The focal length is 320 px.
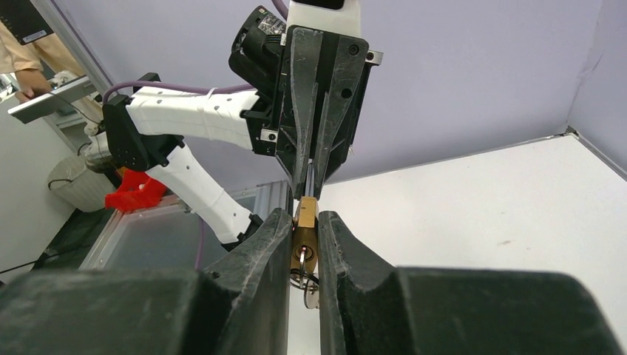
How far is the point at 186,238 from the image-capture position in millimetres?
845

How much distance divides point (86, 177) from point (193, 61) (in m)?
2.191

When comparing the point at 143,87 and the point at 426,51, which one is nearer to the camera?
the point at 143,87

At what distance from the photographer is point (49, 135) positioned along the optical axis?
2.480m

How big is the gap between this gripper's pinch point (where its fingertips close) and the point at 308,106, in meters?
0.101

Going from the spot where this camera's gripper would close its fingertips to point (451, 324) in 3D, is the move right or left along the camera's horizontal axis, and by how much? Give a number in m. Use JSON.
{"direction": "right", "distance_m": 0.016}

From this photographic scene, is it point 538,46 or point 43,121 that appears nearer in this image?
point 538,46

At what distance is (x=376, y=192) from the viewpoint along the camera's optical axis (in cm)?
79.3

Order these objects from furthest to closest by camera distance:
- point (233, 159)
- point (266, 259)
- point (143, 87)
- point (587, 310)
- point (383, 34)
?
point (233, 159)
point (383, 34)
point (143, 87)
point (266, 259)
point (587, 310)

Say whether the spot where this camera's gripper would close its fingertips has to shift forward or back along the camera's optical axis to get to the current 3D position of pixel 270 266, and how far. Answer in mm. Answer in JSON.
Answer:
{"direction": "back", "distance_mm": 69}

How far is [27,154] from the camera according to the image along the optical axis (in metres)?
2.277

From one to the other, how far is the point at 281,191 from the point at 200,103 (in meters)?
0.507

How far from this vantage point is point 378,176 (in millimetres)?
834

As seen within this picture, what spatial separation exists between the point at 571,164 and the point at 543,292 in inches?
33.95

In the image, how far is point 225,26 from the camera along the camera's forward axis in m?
0.638

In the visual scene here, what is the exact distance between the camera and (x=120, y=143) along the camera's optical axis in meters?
0.452

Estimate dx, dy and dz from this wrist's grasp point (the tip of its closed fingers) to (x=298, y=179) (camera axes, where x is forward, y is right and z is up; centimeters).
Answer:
(5.1, -0.5, 1.6)

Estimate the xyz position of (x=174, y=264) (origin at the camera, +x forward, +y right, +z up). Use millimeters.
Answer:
(784, -336, -219)

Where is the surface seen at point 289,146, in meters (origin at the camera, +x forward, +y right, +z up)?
(0.248, -0.017, 0.023)

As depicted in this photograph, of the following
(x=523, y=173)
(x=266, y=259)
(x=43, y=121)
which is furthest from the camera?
(x=43, y=121)

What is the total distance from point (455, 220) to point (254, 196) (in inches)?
20.46

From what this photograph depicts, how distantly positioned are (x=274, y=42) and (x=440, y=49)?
1.648 feet

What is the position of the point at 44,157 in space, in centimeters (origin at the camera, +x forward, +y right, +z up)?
(239.7, -202.5, 13.7)

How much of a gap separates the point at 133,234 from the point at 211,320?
1029 mm

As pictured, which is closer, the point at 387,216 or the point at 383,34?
the point at 383,34

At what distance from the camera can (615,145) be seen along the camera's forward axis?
2.192 feet

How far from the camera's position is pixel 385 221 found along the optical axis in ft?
2.357
